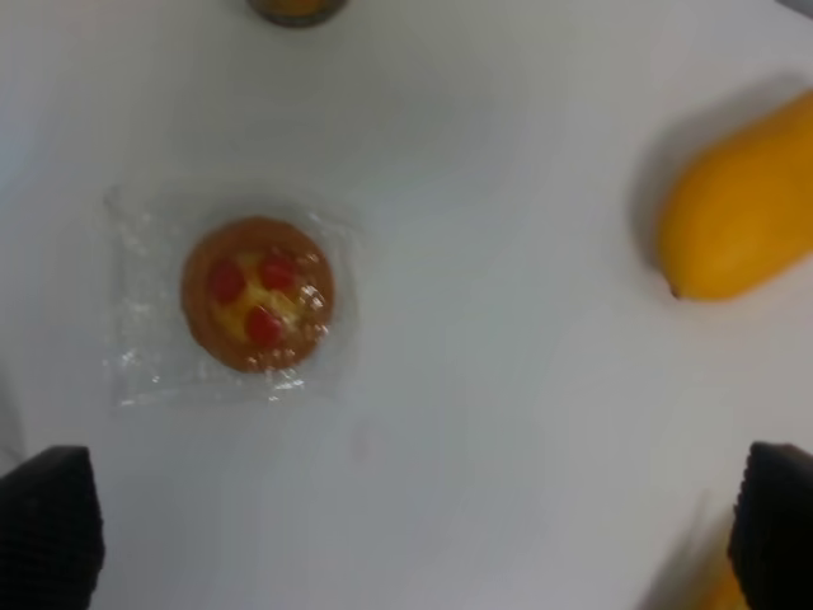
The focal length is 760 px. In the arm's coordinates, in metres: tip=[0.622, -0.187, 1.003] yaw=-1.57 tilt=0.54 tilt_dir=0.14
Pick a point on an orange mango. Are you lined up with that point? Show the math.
Orange mango: at (745, 203)
Spot straight below the gripper: (457, 448)
Offset right in the image ≈ 0.121 m
Offset up in the image ≈ 0.102 m
Image right, in the arm's axes = (cos(yaw), sin(yaw)) = (cos(-1.57), sin(-1.57)) = (0.001, -1.000)
Image up, in the arm's axes = (-sin(yaw), cos(yaw)) = (1.000, 0.001)
Move = offset right * image right + offset up * image up = 0.121 * (0.001, -1.000) + 0.102 * (1.000, 0.001) = (0.102, -0.121) m
Target = tip + move = (0.622, -0.187) + (0.102, -0.121) = (0.724, -0.308) m
Length of the move = sqrt(0.102^2 + (-0.121)^2) = 0.158 m
Lined up (within 0.02 m)? 0.158 >= 0.02, so no
